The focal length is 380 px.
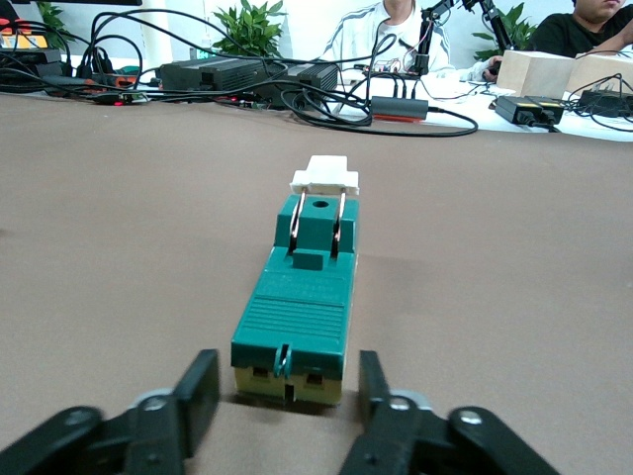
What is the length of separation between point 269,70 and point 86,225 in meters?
0.505

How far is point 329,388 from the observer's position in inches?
5.71

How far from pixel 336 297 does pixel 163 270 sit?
0.121 m

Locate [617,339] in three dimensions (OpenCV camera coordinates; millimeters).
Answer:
(150, 50, 192)

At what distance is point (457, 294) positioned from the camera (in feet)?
0.723

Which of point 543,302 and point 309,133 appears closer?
point 543,302

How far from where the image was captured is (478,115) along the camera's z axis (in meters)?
0.685

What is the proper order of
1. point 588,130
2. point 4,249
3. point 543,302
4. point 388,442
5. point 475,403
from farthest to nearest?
point 588,130 → point 4,249 → point 543,302 → point 475,403 → point 388,442

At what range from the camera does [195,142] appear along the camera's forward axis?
1.530 ft

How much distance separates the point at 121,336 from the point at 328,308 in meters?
0.103

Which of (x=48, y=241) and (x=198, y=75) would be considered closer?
(x=48, y=241)

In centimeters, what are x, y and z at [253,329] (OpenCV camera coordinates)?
(-2.5, 3.4, 14.8)

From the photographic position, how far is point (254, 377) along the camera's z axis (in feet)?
0.489

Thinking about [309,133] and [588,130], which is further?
[588,130]

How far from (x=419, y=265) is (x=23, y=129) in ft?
1.730

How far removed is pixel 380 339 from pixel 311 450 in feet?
0.214

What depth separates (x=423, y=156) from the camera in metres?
0.445

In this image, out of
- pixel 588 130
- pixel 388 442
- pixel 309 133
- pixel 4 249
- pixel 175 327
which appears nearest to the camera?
pixel 388 442

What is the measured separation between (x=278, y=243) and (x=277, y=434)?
0.091m

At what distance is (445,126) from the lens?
584 millimetres

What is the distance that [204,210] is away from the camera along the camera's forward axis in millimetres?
304

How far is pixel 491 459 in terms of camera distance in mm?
90

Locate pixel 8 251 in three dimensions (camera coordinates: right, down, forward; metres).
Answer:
(-0.197, 0.006, 0.241)
